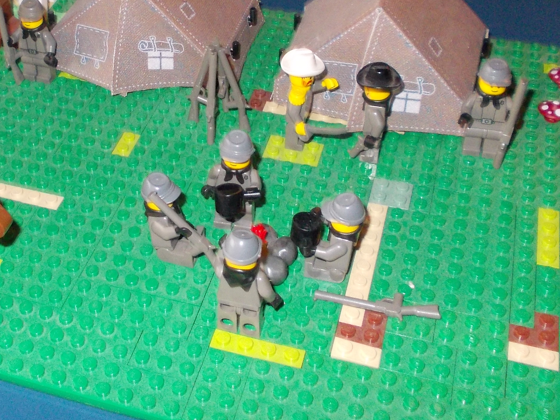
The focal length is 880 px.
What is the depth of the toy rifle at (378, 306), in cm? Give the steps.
Edge pixels: (315, 290), (440, 317)
Real size ≈ 4.5 cm
Size in the image = sqrt((440 - 315)^2 + (317 - 290)^2) = 128 px
Depth = focal length * real size / size in the image = 880 * 4.5 / 128 = 30.9 cm
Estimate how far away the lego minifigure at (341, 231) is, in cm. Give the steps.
Edge pixels: (339, 194), (338, 282)
Real size ≈ 3.2 cm
Size in the image = sqrt((339 - 338)^2 + (282 - 194)^2) = 88 px
Depth = focal length * real size / size in the image = 880 * 3.2 / 88 = 32.0 cm
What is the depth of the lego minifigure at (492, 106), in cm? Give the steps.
Edge pixels: (502, 58), (464, 154)
Real size ≈ 4.2 cm
Size in the image = sqrt((502 - 464)^2 + (154 - 58)^2) = 103 px
Depth = focal length * real size / size in the image = 880 * 4.2 / 103 = 35.9 cm
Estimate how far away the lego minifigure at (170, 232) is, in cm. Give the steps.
Edge pixels: (159, 172), (182, 265)
Real size ≈ 3.7 cm
Size in the image = sqrt((182 - 159)^2 + (265 - 172)^2) = 96 px
Depth = focal length * real size / size in the image = 880 * 3.7 / 96 = 33.9 cm
